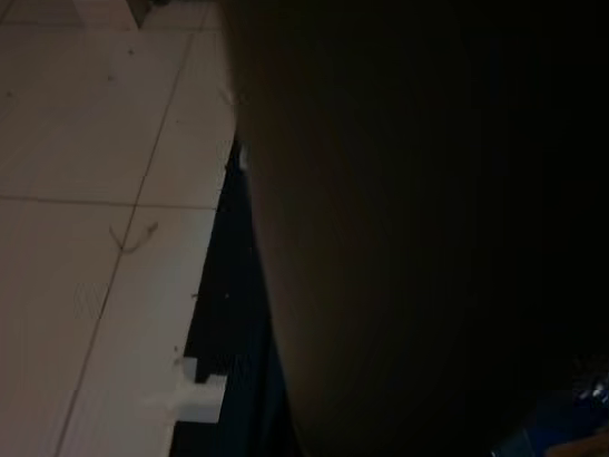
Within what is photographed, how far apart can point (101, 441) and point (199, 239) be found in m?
0.38

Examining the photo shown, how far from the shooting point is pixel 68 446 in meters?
0.75

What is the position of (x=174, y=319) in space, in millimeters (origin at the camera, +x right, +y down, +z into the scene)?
(-237, 166, 831)

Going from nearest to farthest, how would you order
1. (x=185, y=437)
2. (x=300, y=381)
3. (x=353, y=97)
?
(x=353, y=97) < (x=300, y=381) < (x=185, y=437)

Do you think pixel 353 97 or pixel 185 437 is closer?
pixel 353 97

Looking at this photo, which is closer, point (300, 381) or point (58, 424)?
point (300, 381)

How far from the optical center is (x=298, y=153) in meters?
0.04

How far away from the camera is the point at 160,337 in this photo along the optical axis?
818mm

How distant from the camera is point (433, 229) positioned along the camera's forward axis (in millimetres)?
43

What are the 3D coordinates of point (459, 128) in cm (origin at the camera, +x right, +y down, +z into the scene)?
(1.3, -0.9, 3.8)

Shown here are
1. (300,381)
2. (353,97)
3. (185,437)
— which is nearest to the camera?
(353,97)

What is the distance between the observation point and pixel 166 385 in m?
0.78

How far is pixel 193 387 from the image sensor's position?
2.533ft

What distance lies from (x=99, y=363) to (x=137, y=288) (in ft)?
0.48

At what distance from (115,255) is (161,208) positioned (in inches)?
5.04

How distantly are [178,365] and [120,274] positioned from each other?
21.7 centimetres

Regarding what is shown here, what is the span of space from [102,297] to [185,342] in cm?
19.0

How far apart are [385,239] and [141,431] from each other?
82.5 cm

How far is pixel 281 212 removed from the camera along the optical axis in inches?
1.98

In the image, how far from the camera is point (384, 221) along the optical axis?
1.72 inches

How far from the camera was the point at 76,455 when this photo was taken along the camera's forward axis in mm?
740

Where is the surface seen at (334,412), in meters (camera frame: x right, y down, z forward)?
(0.004, 0.025, 0.062)

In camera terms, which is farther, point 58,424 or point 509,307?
point 58,424
